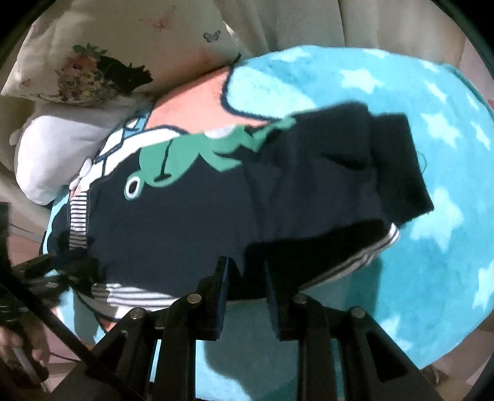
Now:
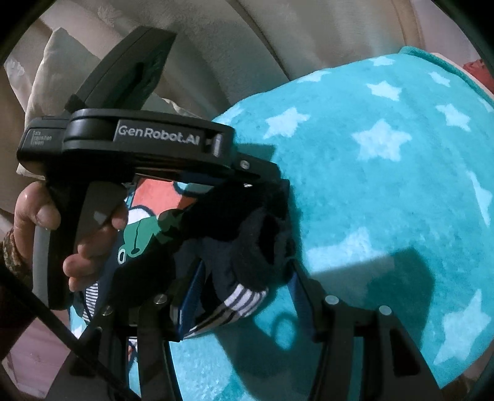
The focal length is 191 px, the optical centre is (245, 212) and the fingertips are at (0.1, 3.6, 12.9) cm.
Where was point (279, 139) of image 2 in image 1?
[359, 92]
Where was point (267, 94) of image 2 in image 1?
[333, 49]
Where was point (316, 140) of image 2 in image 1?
[394, 105]
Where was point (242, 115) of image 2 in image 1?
[311, 58]
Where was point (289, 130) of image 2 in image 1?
[367, 88]
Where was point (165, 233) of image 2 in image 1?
[225, 156]
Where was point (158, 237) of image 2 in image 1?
[209, 159]
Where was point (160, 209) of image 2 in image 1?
[199, 128]
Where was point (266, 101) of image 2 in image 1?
[335, 54]
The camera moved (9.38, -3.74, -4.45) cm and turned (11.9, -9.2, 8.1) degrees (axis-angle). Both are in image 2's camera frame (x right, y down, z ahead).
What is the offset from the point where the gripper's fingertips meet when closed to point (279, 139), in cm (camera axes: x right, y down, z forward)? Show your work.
In image 1: (359, 92)
Lens distortion: too large to triangulate
Depth: about 19.9 cm
Right of the camera: about 3.8 cm
Down from the camera: about -8.1 cm
From the fingertips = (right, down, depth) - fingertips = (3.8, -8.1, 19.9) - (0.1, 3.6, 12.9) = (3.7, -11.7, 7.0) cm
Would the fingertips close on that exact spot? no
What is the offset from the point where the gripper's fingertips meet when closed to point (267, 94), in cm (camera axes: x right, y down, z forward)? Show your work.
In image 1: (333, 49)
Lens distortion: too large to triangulate
Depth: about 24.8 cm
Right of the camera: about 3.4 cm
Down from the camera: about -17.9 cm
From the fingertips = (right, down, depth) - fingertips = (3.4, -17.9, 24.8) - (0.1, 3.6, 12.9) = (3.3, -21.5, 11.9) cm
Would the fingertips close on that exact spot? no
